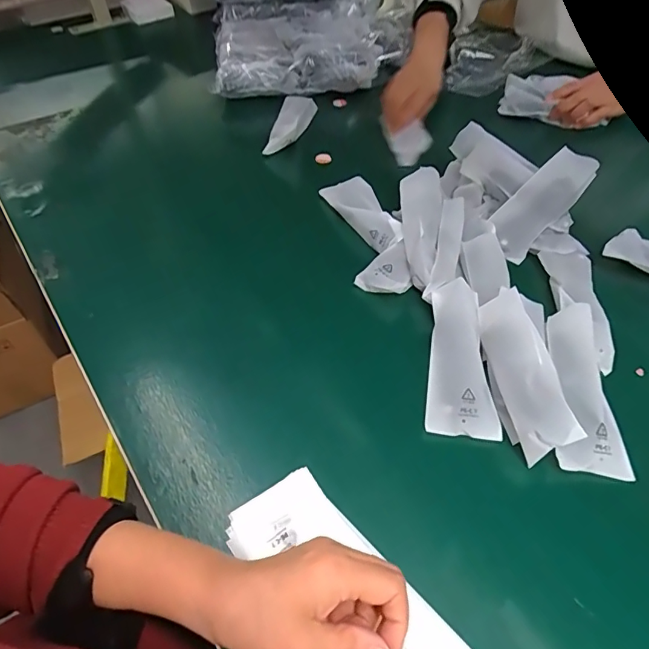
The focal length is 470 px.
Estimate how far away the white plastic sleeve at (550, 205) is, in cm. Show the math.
Opposite edges: (596, 159), (506, 258)
Real size ≈ 15.5 cm
Apparent size = √((596 - 506)² + (258 - 159)²) = 134 px
Distance from the camera = focal length · real size / apparent size = 470 · 15.5 / 134 = 54.4 cm
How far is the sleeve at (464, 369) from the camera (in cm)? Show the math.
Opposite edges: (463, 278), (463, 435)
Real size ≈ 14.7 cm
Apparent size = 435 - 278 = 157 px
Distance from the camera = focal length · real size / apparent size = 470 · 14.7 / 157 = 44.0 cm
